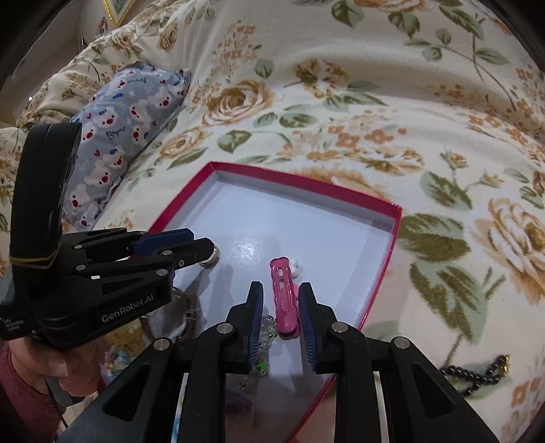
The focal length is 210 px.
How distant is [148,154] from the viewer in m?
0.464

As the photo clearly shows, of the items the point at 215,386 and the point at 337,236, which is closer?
the point at 215,386

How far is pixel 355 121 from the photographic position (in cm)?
26.0

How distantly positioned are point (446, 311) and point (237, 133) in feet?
1.283

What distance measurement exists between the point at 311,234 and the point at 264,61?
37.8cm

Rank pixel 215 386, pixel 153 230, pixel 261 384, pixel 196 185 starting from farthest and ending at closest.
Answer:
1. pixel 196 185
2. pixel 153 230
3. pixel 261 384
4. pixel 215 386

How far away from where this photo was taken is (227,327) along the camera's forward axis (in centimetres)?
7.7

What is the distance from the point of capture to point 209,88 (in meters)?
0.407

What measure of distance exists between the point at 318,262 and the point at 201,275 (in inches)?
4.05

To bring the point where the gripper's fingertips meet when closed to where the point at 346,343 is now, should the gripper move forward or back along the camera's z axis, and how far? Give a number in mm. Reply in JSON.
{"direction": "back", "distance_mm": 63}

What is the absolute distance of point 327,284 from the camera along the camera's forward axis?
0.483ft

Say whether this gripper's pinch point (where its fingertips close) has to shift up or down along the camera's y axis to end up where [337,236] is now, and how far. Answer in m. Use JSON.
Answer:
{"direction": "up", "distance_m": 0.034}

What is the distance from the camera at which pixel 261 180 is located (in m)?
0.210

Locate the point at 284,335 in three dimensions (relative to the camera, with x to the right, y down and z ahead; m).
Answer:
(0.005, 0.068, 0.128)

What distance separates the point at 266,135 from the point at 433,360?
352 mm

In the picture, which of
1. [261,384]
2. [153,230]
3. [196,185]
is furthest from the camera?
[196,185]

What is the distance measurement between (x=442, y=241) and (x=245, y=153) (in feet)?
0.918

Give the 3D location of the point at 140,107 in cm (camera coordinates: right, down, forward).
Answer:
(-37.3, -34.6, 40.5)

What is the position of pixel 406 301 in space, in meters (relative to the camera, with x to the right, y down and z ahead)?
(0.096, 0.050, 0.128)

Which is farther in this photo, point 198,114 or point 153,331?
point 198,114

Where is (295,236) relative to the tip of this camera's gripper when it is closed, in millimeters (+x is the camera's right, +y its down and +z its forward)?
(15, -34, 47)

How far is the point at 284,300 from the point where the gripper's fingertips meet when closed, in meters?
0.012

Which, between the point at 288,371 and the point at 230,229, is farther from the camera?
the point at 230,229

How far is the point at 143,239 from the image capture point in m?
0.144

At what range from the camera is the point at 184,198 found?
221mm

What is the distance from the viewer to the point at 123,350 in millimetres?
141

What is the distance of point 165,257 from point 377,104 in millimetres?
357
